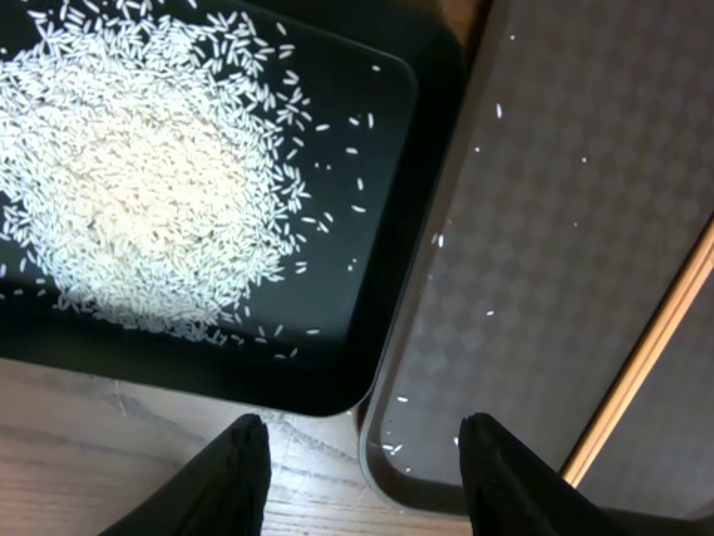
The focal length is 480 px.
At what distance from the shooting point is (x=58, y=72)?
0.216 m

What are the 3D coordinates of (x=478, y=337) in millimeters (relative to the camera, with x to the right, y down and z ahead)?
(70, 40, 277)

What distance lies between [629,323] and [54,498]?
34.3 centimetres

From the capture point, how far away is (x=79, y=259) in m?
0.233

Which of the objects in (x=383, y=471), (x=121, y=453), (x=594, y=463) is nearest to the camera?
(x=121, y=453)

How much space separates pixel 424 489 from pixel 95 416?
191 mm

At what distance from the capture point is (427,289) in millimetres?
266

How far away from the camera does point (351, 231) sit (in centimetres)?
25.3

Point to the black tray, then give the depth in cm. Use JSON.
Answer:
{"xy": [393, 224], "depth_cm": 25.1}

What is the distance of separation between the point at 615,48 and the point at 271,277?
219mm

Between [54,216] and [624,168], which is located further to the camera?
[624,168]

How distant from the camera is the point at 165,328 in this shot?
0.247 metres

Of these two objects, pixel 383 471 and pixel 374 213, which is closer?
pixel 374 213

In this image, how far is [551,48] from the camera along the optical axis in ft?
0.818

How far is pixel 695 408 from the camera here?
0.314m

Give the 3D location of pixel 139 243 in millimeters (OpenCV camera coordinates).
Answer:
(-106, -12, 236)

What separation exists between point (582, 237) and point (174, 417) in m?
0.248

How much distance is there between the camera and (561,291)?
0.918 ft
